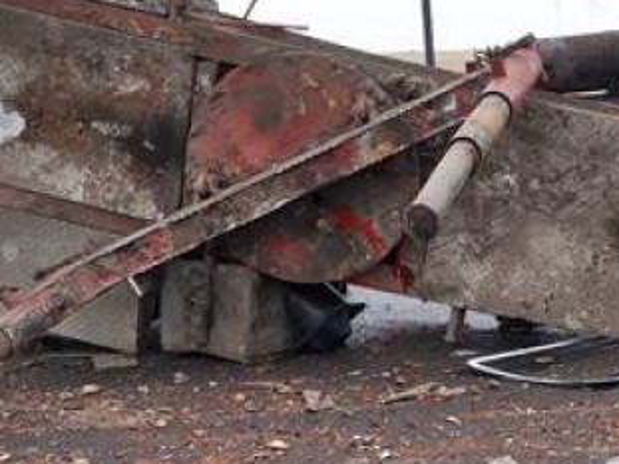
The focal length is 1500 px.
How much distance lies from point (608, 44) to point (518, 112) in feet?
2.24

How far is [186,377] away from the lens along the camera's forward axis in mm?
6708

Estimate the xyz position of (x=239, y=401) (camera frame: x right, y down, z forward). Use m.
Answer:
(-0.28, 0.70, 6.27)

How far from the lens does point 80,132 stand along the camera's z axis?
6.69 metres

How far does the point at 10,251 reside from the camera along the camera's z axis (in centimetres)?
686

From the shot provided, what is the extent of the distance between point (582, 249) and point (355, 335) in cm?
167

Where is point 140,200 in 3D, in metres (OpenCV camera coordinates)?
(-0.70, -0.13, 6.62)

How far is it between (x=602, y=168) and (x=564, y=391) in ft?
3.17

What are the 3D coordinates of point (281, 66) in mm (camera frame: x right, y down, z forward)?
(-107, -690, 6405)

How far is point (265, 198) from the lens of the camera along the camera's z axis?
19.9 feet

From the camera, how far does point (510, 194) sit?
6.31m

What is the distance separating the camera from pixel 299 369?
6.80 m

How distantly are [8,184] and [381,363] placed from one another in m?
1.79

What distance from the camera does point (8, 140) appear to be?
6.79 metres

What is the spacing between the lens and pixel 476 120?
17.7 feet

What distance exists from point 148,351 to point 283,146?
127cm

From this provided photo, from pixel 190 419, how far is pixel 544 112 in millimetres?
1926

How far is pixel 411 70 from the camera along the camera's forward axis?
6361 millimetres
